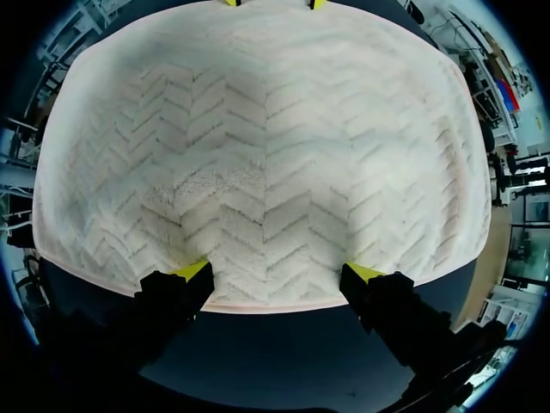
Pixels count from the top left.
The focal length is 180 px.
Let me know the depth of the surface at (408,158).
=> Somewhere near 4.4 inches.
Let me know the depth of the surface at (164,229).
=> Somewhere near 4.0 inches.
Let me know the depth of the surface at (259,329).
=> Somewhere near 4.1 inches.
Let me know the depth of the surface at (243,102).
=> Somewhere near 4.2 inches.
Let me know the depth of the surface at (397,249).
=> Somewhere near 4.4 inches.
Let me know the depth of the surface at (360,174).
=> Somewhere near 4.3 inches.
